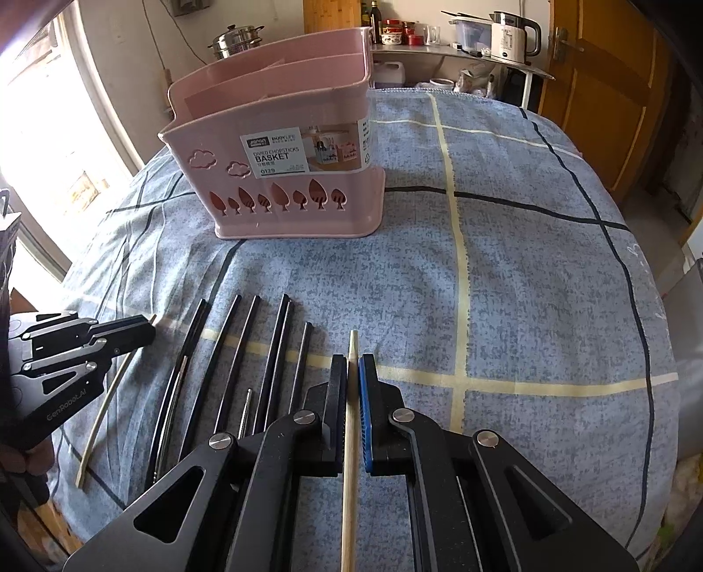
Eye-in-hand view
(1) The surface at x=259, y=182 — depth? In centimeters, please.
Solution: About 17 centimeters.
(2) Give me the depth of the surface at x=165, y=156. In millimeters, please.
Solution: About 378 millimeters.
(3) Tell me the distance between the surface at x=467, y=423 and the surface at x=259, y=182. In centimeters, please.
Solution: About 19 centimeters.
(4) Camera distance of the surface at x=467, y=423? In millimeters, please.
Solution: About 116 millimeters.
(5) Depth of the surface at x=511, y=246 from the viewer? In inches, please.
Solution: About 7 inches.
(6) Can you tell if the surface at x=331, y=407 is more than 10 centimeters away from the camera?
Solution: No.
